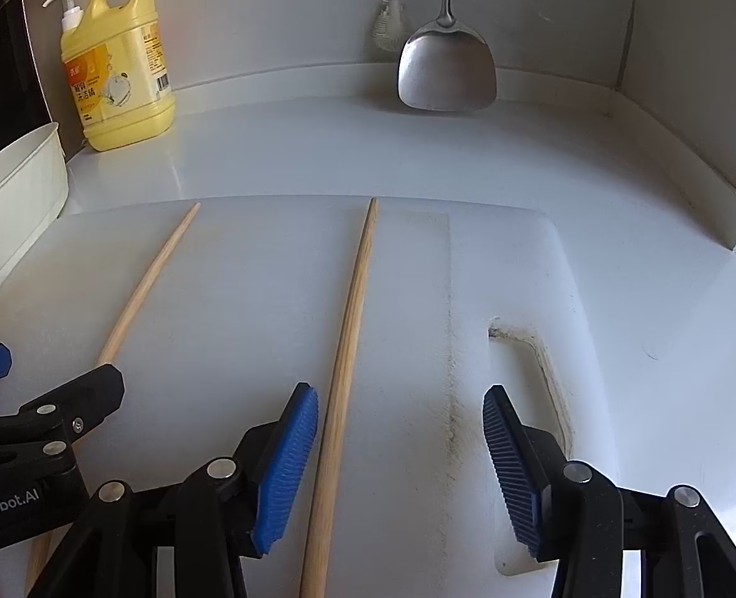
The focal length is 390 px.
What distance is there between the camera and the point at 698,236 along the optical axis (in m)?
0.208

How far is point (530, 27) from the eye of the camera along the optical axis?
0.332m

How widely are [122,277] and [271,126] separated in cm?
23.0

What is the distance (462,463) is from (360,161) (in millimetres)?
229

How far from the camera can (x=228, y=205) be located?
0.228 meters

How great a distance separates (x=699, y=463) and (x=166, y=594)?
20.3 centimetres

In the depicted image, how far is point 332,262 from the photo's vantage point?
0.183m

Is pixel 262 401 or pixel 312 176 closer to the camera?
pixel 262 401

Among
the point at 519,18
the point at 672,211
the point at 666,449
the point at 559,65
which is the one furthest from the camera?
the point at 559,65

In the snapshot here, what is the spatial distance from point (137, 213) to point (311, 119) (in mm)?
197

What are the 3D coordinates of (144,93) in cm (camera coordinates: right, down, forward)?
(-26.5, -23.8, 34.9)

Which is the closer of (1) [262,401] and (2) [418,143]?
(1) [262,401]

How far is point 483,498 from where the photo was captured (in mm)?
105

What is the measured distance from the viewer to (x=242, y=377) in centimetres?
14.1

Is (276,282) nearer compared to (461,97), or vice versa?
(276,282)

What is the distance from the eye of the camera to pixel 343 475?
4.47 inches

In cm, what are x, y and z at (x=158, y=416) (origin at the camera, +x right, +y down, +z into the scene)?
(-8.2, 4.4, 12.9)

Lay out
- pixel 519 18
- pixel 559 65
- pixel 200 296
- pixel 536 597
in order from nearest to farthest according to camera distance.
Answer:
pixel 536 597 → pixel 200 296 → pixel 519 18 → pixel 559 65

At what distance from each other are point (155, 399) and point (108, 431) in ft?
0.087

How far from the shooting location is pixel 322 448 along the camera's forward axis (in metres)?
0.120

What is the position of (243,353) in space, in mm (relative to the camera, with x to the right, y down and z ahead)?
(-50, 21, 148)

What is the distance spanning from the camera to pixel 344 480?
0.112m
